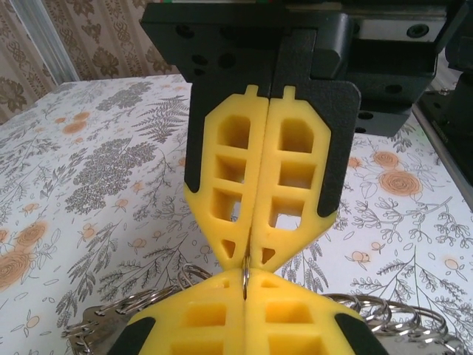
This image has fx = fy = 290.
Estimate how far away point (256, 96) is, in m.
0.09
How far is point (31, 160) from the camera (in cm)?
42.6
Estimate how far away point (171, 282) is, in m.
0.24
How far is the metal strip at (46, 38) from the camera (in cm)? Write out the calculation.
Physical size ≈ 5.7 cm
Edges: (34, 46), (57, 33)
Size in the image = √((57 - 34)² + (46 - 33)²) = 26 px
Depth = focal length × physical size / size in the image = 290 × 5.7 / 26 = 63.6 cm
